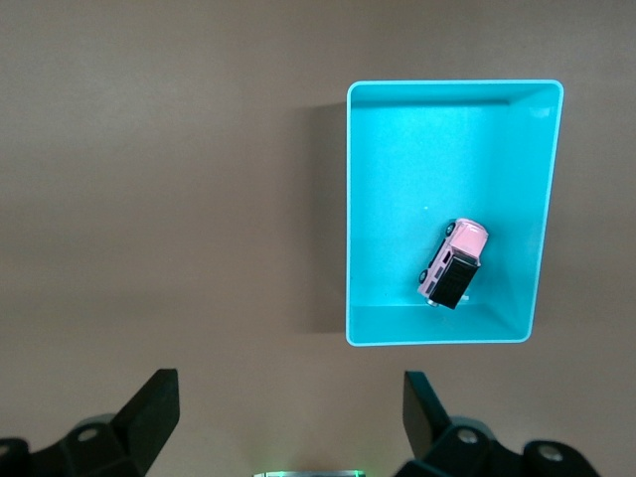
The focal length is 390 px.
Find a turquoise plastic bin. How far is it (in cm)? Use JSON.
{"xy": [442, 151], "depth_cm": 53.5}
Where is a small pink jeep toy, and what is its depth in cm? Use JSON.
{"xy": [447, 277], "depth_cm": 52.7}
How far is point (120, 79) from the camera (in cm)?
50.1
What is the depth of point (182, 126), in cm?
51.8
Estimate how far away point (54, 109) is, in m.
0.509
